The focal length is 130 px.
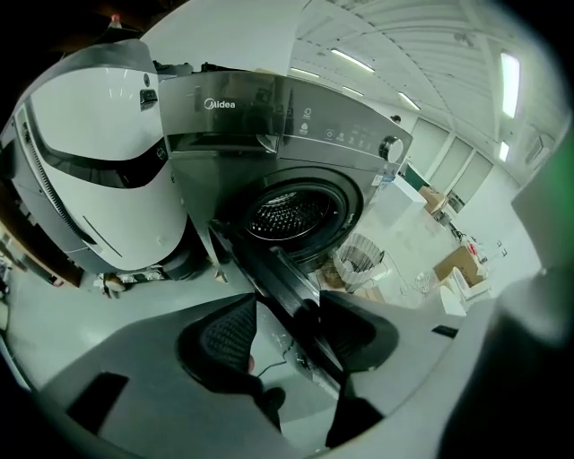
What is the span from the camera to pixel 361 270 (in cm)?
115.5

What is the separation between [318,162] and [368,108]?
0.157m

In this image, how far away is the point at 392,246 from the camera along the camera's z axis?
1709 mm

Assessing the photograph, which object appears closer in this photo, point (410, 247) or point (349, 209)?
point (349, 209)

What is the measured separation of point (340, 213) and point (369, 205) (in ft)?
0.398

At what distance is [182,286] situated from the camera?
0.705m

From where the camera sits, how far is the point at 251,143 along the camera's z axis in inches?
8.55

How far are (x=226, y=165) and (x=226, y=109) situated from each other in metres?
0.100

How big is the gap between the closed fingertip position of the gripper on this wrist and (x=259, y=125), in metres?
0.244

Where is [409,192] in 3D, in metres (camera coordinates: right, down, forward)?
(2.026, -0.565, 1.779)

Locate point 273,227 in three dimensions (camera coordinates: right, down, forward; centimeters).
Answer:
(-6.8, 0.4, 67.1)

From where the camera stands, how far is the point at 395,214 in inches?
73.63

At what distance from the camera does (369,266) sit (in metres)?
1.064

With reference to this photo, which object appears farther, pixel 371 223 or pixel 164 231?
pixel 371 223

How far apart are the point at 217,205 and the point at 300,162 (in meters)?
0.215

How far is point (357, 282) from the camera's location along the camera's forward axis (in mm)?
871

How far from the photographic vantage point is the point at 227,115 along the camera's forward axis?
17.0 centimetres

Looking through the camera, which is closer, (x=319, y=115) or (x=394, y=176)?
(x=319, y=115)

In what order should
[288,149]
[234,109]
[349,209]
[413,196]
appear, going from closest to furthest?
1. [234,109]
2. [288,149]
3. [349,209]
4. [413,196]

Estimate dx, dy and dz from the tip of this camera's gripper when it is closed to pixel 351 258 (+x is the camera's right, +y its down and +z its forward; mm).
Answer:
(622, 264, 1140)

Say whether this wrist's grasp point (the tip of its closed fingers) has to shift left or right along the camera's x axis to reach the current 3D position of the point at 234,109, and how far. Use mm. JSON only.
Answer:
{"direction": "left", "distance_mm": 89}

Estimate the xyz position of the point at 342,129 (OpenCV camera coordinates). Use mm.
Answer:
(110, -193, 227)

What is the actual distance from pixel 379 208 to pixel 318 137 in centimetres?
250.0

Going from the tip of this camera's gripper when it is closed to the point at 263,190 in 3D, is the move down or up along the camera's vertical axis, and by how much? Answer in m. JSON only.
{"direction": "up", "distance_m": 0.136}

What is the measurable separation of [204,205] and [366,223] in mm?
2159

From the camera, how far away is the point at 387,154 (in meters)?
0.283

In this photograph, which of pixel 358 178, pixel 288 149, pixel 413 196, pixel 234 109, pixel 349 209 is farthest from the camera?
pixel 413 196
